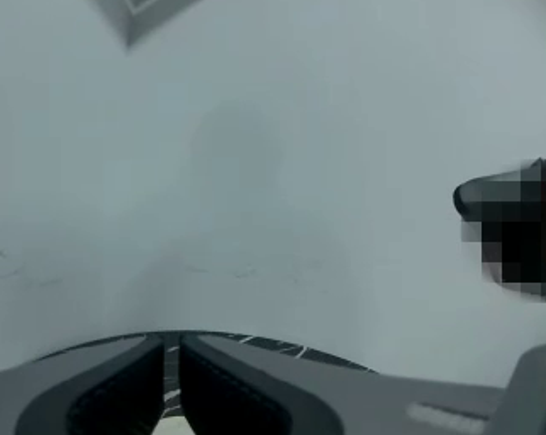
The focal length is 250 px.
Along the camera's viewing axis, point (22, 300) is 0.304 m out.
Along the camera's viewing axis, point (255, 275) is 0.694 m out.
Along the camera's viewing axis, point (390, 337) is 0.717 m out.
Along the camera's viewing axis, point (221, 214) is 0.685 m out.
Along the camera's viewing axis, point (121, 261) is 0.634 m out.
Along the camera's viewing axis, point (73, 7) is 0.361 m out.
